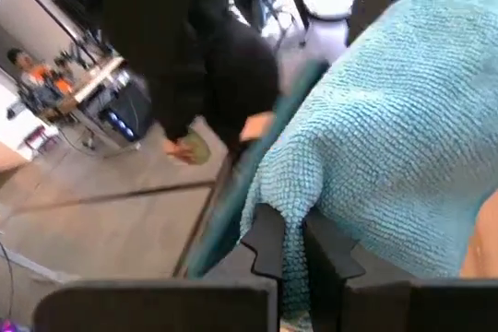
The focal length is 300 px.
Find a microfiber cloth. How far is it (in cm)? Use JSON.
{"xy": [422, 124], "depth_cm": 9.6}
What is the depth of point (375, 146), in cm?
9.6
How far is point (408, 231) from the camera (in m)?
0.10
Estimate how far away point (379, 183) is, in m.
0.10
